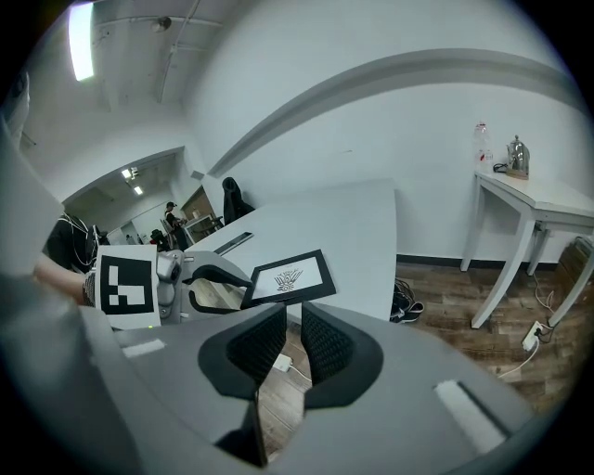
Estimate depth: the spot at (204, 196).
around 275.5 centimeters
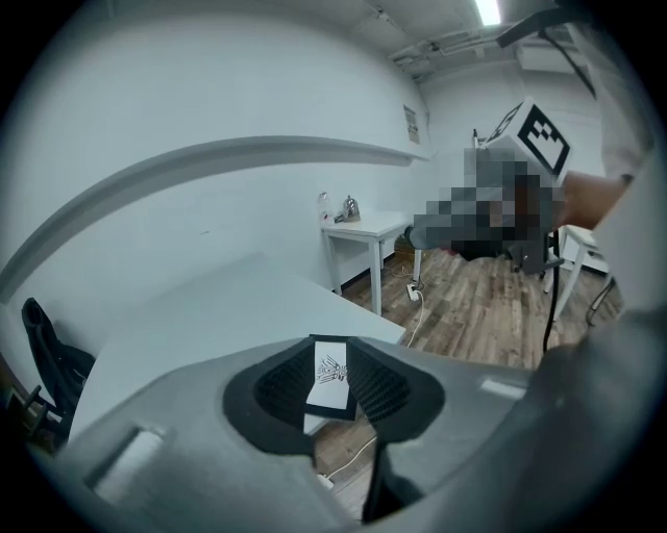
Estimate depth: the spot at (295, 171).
around 101.4 centimeters
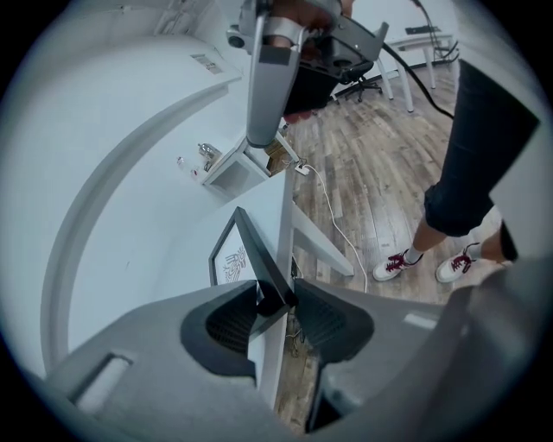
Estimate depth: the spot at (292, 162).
around 162.9 centimeters
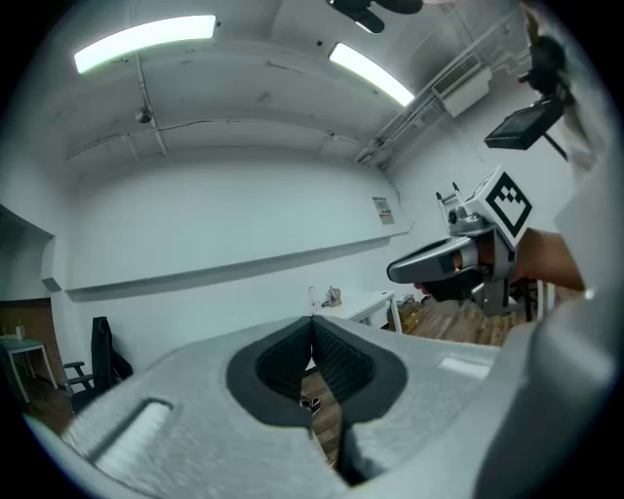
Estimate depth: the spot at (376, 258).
around 224.6 centimeters
